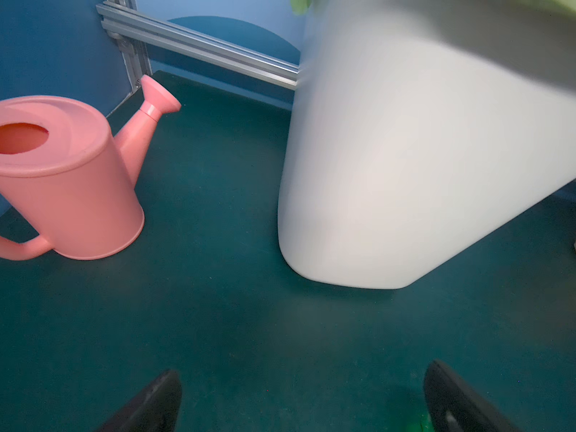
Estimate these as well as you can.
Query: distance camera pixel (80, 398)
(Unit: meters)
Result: 0.194 meters
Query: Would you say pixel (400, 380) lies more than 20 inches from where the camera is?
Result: no
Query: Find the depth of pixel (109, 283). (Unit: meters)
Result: 0.253 meters
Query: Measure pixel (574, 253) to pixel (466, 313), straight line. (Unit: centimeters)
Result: 36.4 centimeters
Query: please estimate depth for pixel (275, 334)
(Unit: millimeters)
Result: 253 millimeters
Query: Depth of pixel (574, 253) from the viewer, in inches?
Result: 18.3 inches
